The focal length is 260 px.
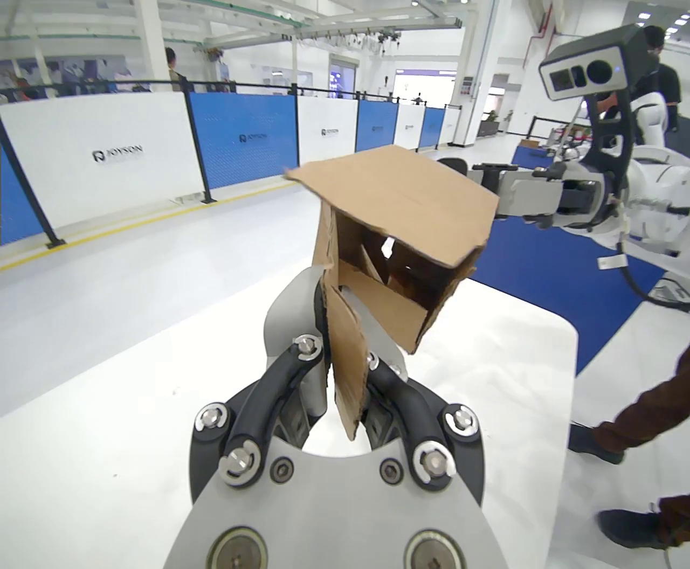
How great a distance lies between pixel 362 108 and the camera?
3798 millimetres

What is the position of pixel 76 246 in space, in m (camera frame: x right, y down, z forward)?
(-2.069, -0.347, 1.938)

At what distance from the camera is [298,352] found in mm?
90

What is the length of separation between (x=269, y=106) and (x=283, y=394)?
3.527m

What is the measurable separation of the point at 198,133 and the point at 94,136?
0.854m

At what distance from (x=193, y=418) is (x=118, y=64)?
509.6 cm

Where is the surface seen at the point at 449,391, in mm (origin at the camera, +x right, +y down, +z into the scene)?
(172, 153, 385)

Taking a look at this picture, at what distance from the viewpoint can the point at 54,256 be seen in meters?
1.797

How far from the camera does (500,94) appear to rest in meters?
5.517

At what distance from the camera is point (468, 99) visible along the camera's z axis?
4.863m

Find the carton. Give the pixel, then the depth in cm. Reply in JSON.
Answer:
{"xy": [399, 215], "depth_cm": 9.0}

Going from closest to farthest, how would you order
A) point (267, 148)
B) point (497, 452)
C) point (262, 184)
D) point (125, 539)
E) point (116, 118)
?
1. point (125, 539)
2. point (497, 452)
3. point (116, 118)
4. point (267, 148)
5. point (262, 184)

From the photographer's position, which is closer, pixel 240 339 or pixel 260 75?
pixel 240 339

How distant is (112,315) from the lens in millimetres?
1364

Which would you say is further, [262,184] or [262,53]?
[262,53]

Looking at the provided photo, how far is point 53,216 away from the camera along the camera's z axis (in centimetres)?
183.7

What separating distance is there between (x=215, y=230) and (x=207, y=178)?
0.799 m

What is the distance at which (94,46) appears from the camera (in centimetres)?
292.4
